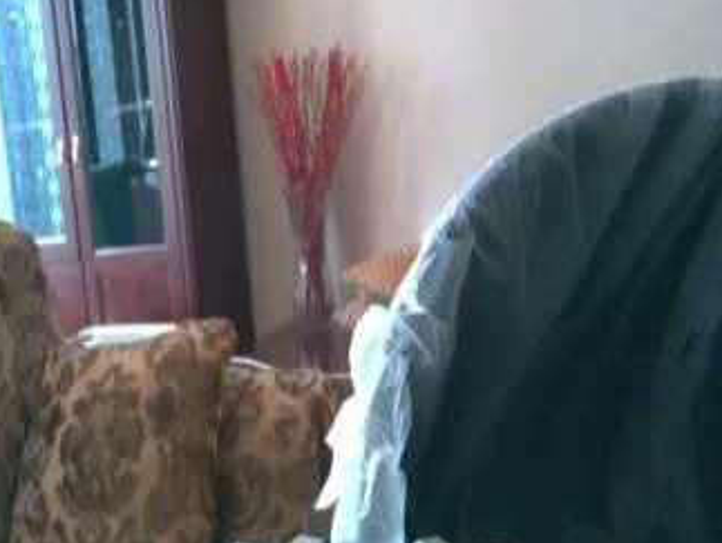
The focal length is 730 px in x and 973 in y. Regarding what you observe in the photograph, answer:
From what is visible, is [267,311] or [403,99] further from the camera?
[267,311]

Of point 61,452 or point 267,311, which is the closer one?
point 61,452

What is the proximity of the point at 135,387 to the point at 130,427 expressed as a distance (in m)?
0.06

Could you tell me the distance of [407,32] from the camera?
256.7 centimetres

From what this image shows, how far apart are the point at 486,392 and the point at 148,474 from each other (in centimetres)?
108.6

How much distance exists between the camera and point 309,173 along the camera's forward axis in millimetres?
2528

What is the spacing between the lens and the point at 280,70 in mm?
2488

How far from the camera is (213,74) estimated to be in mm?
2653

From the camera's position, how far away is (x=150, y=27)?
2.41 m

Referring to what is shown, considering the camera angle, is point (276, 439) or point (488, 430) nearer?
point (488, 430)

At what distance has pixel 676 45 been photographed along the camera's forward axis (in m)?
2.31

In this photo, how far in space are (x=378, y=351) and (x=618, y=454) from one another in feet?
0.35

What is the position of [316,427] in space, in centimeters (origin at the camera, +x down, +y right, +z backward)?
(20.7, -8.3, -128.1)

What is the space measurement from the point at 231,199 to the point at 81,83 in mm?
619

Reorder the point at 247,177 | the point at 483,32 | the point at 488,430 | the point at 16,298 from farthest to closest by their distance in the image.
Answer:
1. the point at 247,177
2. the point at 483,32
3. the point at 16,298
4. the point at 488,430

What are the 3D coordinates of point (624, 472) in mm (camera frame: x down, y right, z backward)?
(52, 89, -253)

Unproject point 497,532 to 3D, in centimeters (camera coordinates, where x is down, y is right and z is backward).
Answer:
(6.3, 4.3, -23.6)

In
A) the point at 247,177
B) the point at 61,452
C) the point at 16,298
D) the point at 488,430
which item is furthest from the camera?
the point at 247,177

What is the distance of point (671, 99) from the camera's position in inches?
9.42

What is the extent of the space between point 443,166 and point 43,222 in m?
1.51

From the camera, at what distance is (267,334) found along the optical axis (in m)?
2.85

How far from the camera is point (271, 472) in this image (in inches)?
49.91

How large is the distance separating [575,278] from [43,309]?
4.802 ft
